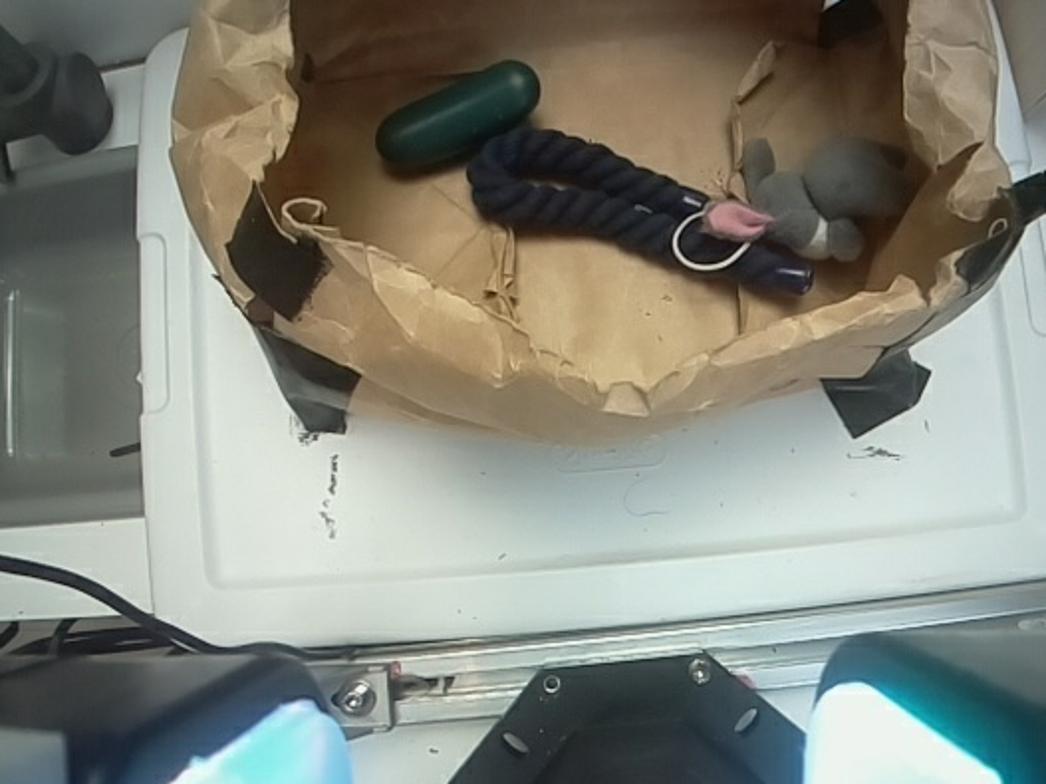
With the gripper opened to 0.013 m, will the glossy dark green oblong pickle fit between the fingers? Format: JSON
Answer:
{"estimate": false}
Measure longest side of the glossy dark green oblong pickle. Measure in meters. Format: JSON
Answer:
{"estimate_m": 0.074}
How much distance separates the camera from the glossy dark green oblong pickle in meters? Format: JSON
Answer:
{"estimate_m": 0.267}
